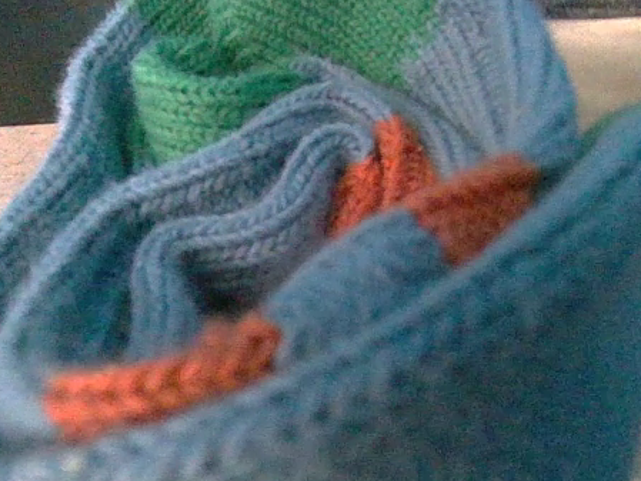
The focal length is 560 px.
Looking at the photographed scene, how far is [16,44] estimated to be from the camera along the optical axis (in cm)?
40.1

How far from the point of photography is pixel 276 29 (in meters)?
0.09

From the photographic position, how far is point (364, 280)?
0.188 feet

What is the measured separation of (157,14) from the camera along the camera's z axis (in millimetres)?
92

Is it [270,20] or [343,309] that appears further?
[270,20]

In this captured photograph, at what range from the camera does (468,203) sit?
6.2 centimetres

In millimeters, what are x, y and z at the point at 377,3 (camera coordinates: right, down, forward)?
(9, -38, 89)

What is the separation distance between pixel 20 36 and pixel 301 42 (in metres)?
0.38

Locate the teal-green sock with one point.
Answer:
(310, 271)

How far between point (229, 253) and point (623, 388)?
0.05 m

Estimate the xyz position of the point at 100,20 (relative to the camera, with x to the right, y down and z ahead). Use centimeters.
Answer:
(-14.1, -14.2, 36.5)

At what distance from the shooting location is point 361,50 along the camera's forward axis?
0.302ft

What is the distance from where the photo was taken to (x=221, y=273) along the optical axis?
0.08 metres

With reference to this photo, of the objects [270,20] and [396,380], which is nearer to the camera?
[396,380]

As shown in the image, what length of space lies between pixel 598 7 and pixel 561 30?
0.01m

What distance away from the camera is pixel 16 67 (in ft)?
1.38
